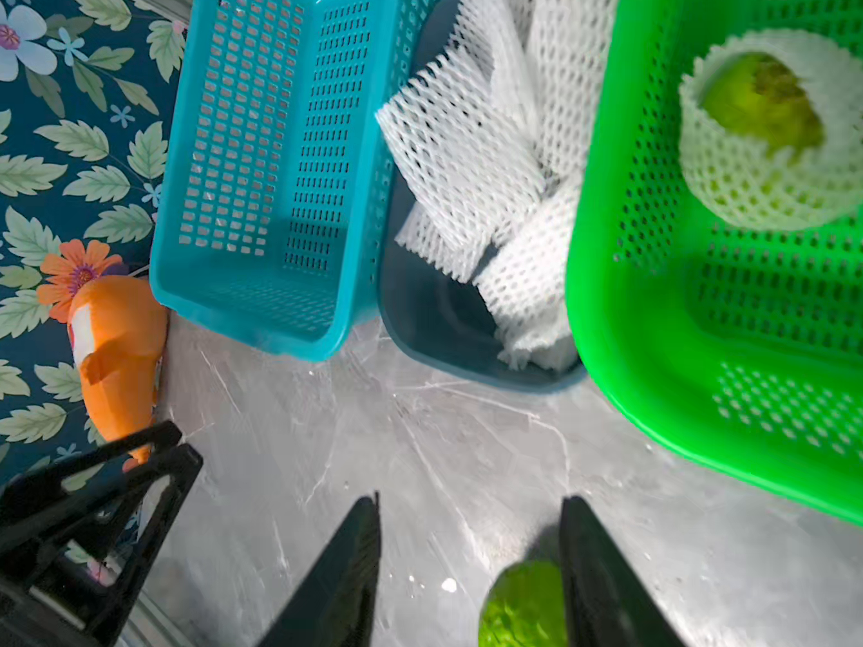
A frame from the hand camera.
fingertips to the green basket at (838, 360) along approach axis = 0.114 m
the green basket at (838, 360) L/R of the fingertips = right
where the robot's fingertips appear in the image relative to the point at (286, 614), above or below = above
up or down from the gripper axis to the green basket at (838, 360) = down
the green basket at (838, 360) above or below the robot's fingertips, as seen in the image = above
